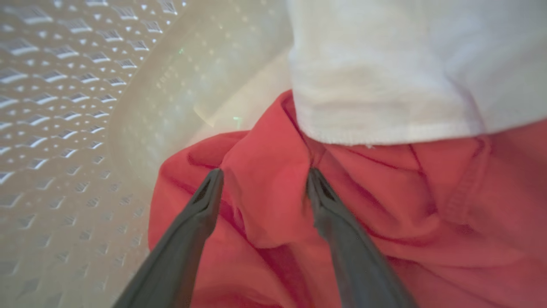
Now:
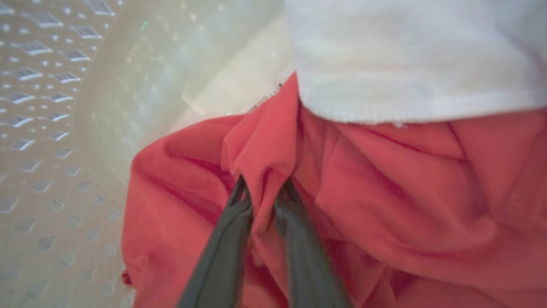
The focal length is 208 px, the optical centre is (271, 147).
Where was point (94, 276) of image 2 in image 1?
[124, 262]
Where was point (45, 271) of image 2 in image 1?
[85, 256]
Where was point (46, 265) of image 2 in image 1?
[86, 250]
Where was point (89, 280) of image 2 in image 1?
[120, 265]
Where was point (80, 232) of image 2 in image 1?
[112, 223]
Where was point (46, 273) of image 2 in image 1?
[86, 257]
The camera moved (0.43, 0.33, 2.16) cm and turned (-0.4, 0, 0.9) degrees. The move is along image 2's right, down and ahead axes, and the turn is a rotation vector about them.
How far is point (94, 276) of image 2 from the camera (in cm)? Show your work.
In image 1: (124, 262)
Lens distortion: too large to triangulate
Estimated depth ≈ 11.2 cm
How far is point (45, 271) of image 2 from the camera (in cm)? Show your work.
In image 1: (85, 256)
Lens distortion: too large to triangulate
Estimated depth ≈ 9.4 cm
